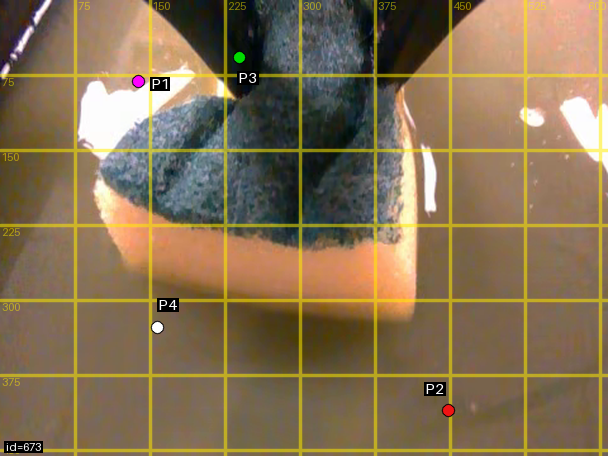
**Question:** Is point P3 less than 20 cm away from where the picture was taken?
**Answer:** yes

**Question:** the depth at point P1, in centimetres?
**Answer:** 10.3

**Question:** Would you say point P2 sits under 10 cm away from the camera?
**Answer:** yes

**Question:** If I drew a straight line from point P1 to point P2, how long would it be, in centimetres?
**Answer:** 10.1

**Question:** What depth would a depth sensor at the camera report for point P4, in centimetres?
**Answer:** 8.0

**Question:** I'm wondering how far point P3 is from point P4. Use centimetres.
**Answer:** 5.3

